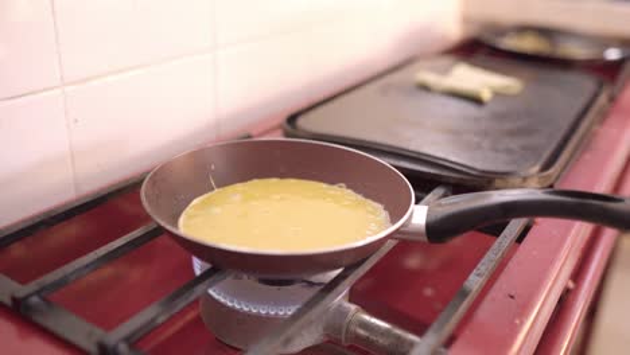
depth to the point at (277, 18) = 0.99 m
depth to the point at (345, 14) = 1.12 m
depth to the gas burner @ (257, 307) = 0.66 m
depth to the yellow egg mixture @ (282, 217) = 0.71 m
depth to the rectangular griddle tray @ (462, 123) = 0.95 m
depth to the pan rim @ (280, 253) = 0.61 m
